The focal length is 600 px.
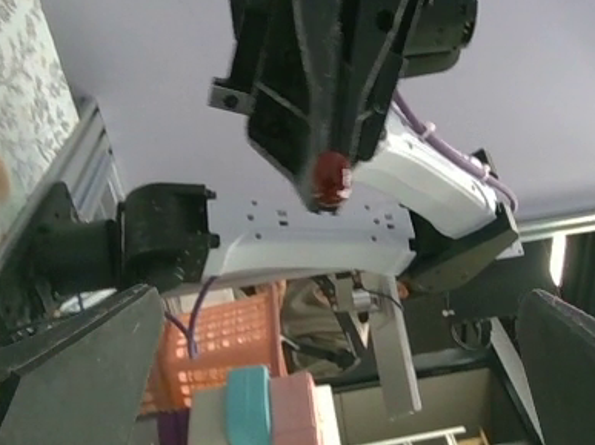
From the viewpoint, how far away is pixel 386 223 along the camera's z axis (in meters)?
0.559

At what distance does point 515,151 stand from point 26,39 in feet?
2.164

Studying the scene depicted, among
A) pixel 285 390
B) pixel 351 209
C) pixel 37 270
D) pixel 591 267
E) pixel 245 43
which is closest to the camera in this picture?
pixel 245 43

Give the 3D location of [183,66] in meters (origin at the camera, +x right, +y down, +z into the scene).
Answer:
(-0.144, -0.199, 0.777)

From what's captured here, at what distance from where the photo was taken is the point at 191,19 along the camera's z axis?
744 millimetres

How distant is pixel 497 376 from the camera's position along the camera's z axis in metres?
4.864

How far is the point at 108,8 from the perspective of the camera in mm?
728

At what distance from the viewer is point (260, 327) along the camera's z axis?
897 millimetres

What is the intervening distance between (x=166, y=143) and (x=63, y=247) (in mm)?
342

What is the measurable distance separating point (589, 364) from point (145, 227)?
439mm

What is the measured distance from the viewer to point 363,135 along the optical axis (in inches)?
10.56

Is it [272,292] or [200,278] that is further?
[272,292]

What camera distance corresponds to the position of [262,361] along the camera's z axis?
0.874m

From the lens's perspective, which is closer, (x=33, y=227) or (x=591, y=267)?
(x=33, y=227)

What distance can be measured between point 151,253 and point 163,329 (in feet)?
1.527

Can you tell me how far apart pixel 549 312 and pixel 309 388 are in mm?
701

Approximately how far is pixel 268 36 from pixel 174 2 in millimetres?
536

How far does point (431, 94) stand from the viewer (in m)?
0.819

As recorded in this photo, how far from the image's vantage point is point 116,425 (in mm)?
127

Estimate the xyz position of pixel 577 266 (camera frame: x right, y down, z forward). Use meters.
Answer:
(1.921, 0.301, 3.950)

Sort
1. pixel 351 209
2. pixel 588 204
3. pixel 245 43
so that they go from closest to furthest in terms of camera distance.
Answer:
pixel 245 43 < pixel 351 209 < pixel 588 204

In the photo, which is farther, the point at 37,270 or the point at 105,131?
the point at 105,131

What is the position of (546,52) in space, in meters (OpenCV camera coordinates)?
(0.343, -0.234, 0.795)
